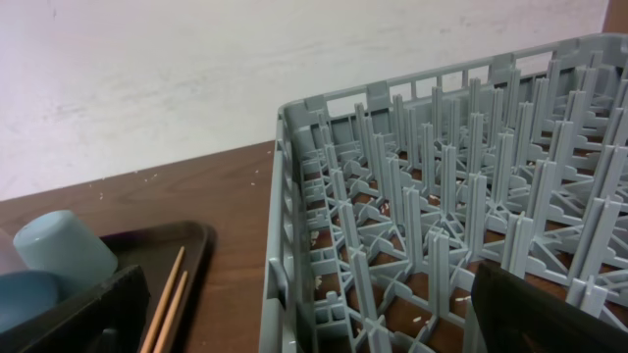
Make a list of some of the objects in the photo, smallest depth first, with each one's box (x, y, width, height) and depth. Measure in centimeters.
1. blue bowl: [0, 271, 59, 61]; 32.0 cm
2. light blue cup: [14, 210, 104, 88]; 32.4 cm
3. gray plastic dish rack: [259, 34, 369, 319]; 36.6 cm
4. dark brown tray: [101, 222, 114, 129]; 39.6 cm

